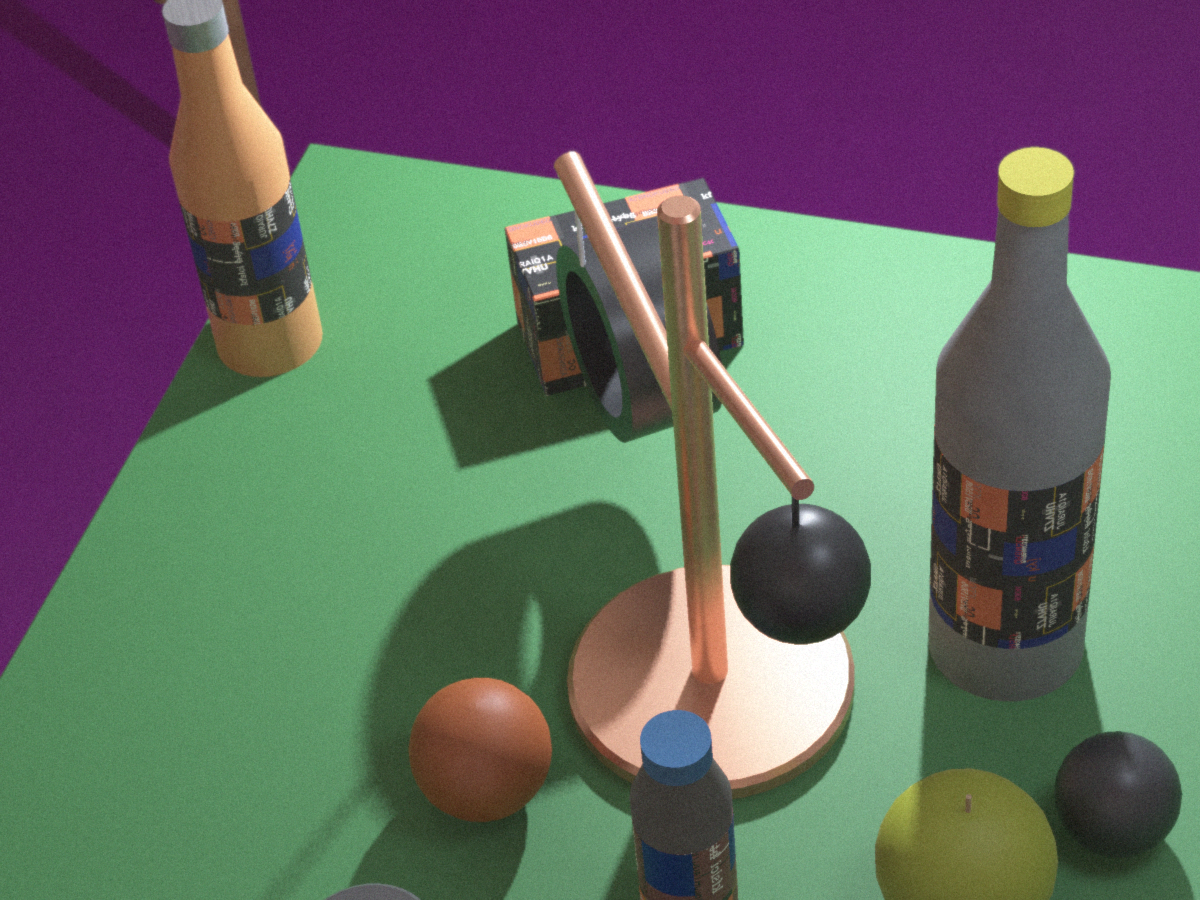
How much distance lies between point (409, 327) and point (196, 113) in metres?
0.197

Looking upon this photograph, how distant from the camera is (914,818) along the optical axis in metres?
1.108

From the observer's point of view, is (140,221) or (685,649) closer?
(685,649)

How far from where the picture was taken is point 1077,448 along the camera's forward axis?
111.3 centimetres

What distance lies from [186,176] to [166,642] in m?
0.242

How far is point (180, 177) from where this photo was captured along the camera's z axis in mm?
1333

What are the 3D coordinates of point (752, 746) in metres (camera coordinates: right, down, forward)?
(0.072, 0.140, 1.208)

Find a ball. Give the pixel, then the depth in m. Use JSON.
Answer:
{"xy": [1118, 794], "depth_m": 1.129}

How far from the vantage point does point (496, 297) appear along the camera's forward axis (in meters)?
1.456

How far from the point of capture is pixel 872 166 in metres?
2.495

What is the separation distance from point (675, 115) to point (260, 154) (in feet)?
4.203

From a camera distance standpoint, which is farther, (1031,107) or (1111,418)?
(1031,107)

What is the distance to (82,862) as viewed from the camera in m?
1.208

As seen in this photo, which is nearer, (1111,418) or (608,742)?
(608,742)

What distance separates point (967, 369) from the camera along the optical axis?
1102 millimetres

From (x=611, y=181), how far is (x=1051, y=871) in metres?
1.480

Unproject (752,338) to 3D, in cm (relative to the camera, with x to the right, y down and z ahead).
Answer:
(8.4, -6.2, 141.8)

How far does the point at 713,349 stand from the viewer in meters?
1.231
